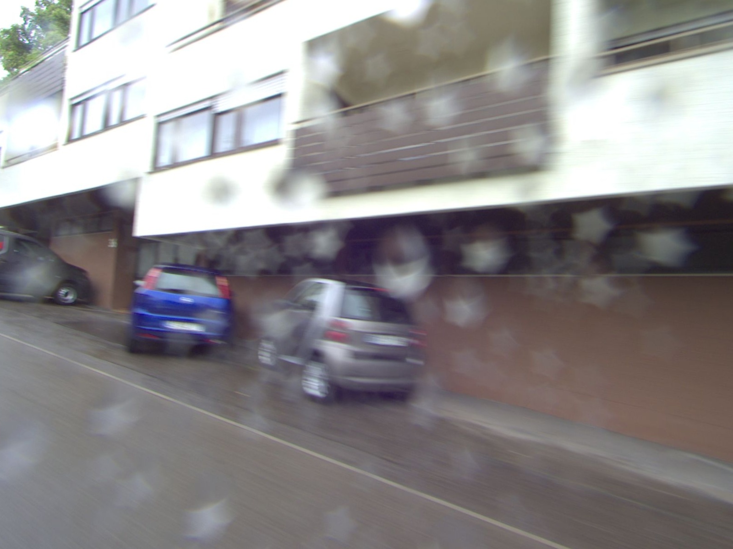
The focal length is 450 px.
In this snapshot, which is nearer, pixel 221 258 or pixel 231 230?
pixel 231 230

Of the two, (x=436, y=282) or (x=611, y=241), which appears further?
(x=436, y=282)

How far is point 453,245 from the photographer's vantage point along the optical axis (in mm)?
7769

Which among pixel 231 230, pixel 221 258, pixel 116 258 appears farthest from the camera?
pixel 116 258

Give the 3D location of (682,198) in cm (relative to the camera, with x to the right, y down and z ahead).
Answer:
(416, -96, 614)

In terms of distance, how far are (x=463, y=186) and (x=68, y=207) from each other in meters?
13.4

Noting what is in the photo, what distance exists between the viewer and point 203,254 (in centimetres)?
1129

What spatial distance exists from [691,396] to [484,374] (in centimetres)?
263

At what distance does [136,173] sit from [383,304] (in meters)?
7.44

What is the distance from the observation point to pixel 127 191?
37.6 feet

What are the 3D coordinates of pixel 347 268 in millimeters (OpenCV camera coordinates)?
(-374, -115, 8898)

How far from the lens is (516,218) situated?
23.7 feet

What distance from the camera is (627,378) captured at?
6.19m

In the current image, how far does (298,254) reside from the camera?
988 centimetres

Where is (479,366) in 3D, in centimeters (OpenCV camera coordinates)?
(180, 142, 725)

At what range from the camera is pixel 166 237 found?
10.1 m

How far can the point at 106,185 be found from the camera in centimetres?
1099

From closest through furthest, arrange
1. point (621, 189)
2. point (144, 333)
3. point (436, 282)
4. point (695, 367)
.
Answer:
point (621, 189), point (695, 367), point (144, 333), point (436, 282)

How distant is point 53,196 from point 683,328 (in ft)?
48.7

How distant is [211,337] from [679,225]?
6858mm

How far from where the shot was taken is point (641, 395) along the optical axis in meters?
6.09

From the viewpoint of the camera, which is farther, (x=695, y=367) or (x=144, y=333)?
(x=144, y=333)

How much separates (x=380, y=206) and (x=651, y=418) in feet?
14.7
